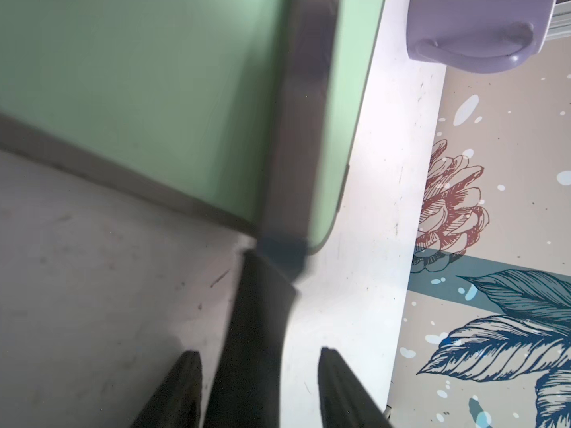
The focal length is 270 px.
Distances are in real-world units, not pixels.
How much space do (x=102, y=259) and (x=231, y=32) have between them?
0.233 feet

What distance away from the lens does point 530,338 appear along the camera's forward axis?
18.90 inches

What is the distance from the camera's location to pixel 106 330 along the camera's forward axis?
6.2 cm

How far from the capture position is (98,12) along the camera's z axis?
0.163 ft

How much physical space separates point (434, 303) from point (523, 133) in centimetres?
32.8

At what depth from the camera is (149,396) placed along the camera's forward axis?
0.077 m

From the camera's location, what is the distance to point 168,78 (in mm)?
65

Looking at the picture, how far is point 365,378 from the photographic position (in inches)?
13.43

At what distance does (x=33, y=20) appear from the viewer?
43 millimetres

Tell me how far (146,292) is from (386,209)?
28.7 cm

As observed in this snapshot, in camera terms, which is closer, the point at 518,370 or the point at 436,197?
the point at 518,370

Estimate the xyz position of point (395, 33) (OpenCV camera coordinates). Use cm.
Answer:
(9.5, -14.9, 24.9)

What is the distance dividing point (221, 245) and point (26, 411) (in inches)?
2.35

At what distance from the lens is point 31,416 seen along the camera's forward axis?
0.165 feet

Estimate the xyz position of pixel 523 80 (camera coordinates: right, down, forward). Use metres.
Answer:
(0.433, -0.229, 0.549)

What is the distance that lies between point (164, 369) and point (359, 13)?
0.622ft

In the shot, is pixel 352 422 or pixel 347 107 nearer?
pixel 352 422

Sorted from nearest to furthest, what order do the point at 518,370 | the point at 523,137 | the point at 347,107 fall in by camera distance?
the point at 347,107, the point at 518,370, the point at 523,137

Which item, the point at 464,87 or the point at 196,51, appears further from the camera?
the point at 464,87

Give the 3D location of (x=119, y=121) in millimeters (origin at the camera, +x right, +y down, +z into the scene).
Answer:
(-38, -20, 57)

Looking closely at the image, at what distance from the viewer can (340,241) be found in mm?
206

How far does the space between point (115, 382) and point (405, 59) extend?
0.340m

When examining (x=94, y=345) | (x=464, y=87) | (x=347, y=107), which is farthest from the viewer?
(x=464, y=87)
